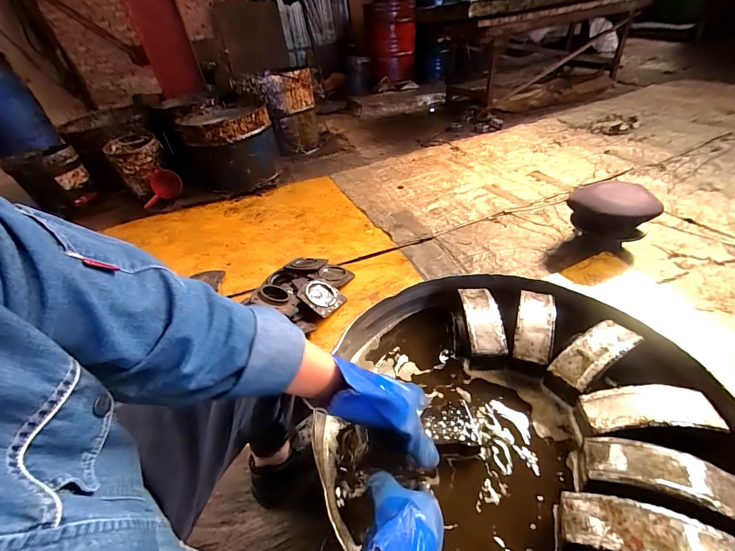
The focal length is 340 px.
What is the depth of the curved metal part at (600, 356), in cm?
55.6
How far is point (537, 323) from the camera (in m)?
0.601
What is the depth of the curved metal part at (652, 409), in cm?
46.8
